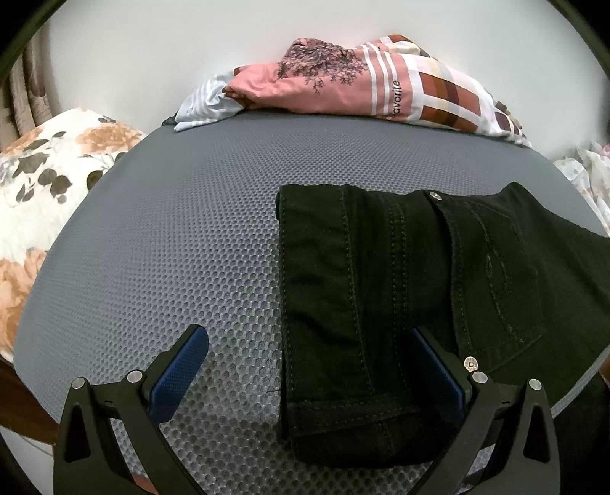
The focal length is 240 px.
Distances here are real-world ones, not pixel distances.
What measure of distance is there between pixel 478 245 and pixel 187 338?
7.11 inches

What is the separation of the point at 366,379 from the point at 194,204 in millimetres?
216

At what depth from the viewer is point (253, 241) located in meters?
0.18

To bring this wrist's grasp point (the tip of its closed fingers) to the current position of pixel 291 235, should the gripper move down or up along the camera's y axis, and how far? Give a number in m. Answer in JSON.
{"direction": "up", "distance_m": 0.046}

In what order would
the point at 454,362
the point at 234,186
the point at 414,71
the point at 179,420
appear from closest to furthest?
the point at 454,362
the point at 179,420
the point at 234,186
the point at 414,71

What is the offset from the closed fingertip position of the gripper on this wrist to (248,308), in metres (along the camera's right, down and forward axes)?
(-0.036, -0.001, 0.016)

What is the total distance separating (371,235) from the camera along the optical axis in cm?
12.1

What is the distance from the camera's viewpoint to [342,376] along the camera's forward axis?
9.6 centimetres

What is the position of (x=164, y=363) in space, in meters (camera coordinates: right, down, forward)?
(-0.056, 0.043, 0.075)

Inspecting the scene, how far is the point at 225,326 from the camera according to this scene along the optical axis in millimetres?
138

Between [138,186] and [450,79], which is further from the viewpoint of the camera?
[450,79]

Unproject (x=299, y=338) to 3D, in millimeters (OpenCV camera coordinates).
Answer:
(-2, 37, 101)

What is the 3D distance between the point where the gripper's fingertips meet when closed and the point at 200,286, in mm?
80

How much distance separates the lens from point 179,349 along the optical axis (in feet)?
0.28

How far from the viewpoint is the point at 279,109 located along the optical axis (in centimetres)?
40.7

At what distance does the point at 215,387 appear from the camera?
113 millimetres

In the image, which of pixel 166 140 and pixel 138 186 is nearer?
pixel 138 186

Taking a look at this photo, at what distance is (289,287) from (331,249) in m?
0.03

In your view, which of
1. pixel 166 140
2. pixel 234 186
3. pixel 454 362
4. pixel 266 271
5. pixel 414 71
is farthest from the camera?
pixel 166 140

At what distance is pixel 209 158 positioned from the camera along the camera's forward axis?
281mm

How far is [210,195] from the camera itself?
8.86 inches

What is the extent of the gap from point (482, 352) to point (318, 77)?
0.43 metres

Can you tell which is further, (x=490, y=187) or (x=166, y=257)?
(x=490, y=187)

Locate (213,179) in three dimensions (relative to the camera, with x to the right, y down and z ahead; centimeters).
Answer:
(-10.5, -8.8, 24.4)

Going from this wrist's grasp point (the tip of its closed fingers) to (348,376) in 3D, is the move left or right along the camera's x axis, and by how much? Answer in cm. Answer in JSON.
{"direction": "right", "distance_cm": 2.0}

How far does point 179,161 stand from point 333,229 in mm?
283

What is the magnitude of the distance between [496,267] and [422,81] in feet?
1.24
